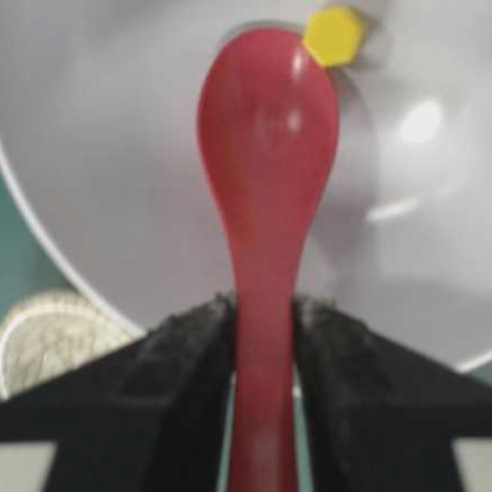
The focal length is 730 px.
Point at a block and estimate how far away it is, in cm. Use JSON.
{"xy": [334, 37], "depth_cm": 18.8}
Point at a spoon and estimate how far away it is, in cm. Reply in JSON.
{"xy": [269, 146], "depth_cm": 18.1}
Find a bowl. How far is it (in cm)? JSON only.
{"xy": [457, 223], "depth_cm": 18.5}
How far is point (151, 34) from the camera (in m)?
0.19
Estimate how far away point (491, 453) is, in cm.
7.8
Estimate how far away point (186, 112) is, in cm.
20.2
